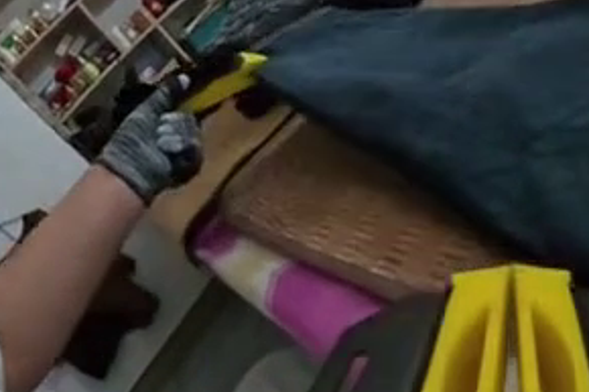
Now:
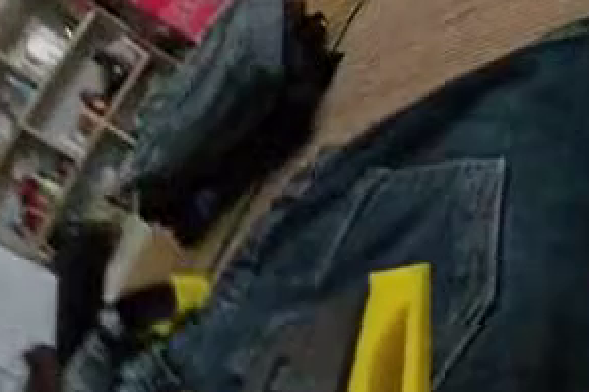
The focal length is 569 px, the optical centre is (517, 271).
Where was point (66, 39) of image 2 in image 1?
out of view
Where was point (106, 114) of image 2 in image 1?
[160, 17]
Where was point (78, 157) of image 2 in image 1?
[123, 49]
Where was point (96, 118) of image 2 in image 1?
[150, 18]
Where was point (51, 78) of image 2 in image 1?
out of view
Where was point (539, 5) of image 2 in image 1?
out of view
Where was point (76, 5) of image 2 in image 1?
out of view
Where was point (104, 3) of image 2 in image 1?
out of view
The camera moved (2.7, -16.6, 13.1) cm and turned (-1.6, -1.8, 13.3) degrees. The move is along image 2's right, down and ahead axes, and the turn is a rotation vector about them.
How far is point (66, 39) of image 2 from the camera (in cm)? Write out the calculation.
Same point in image 1: out of view, so can't triangulate
Estimated depth ≈ 251.7 cm
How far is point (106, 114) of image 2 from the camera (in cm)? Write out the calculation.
Same point in image 1: (160, 17)
Lens distortion: too large to triangulate
Estimated depth ≈ 263.5 cm
